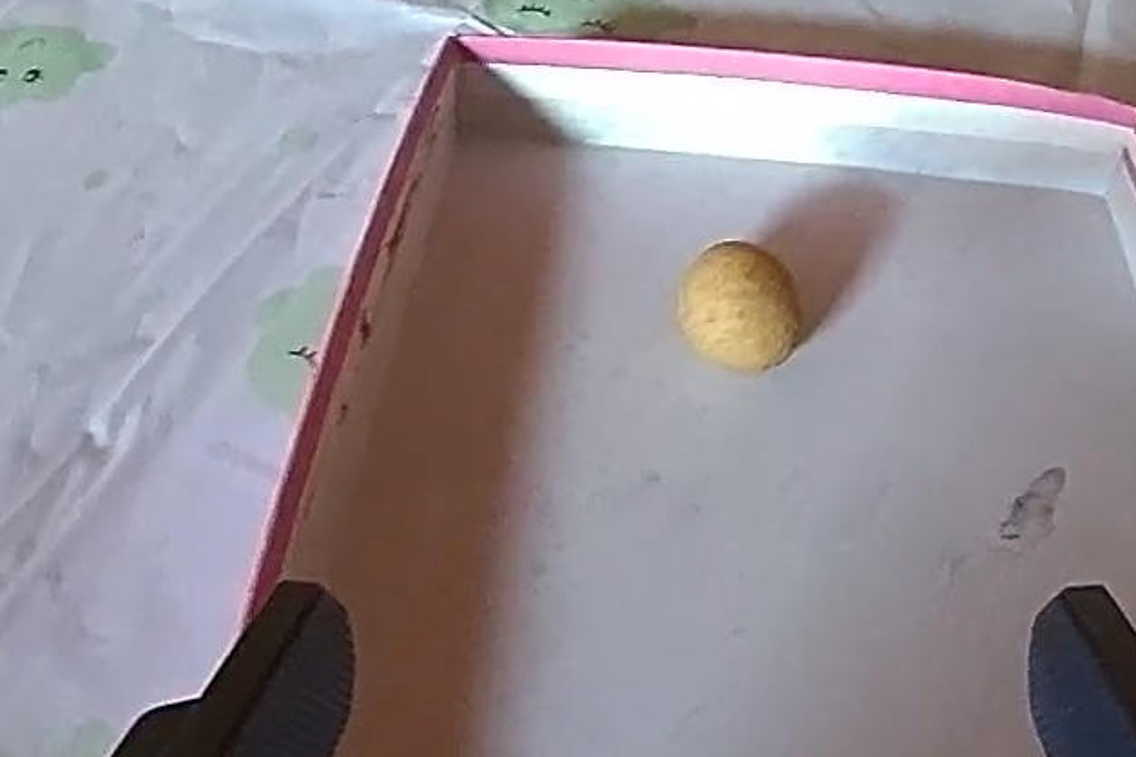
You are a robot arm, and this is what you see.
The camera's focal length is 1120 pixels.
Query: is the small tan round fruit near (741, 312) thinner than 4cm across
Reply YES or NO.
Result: YES.
